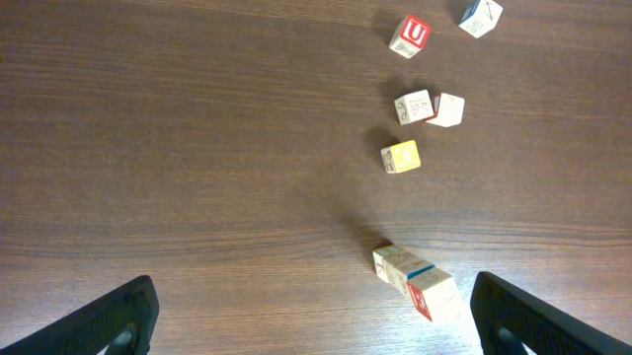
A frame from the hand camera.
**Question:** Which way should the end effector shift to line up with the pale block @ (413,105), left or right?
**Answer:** right

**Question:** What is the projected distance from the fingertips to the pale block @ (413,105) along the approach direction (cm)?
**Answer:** 29.1

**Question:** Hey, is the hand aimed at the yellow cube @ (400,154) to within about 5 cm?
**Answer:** no

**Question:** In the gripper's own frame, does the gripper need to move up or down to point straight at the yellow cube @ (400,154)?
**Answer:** down

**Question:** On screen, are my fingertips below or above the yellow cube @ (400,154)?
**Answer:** below

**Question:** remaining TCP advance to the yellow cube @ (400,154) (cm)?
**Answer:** 26.1

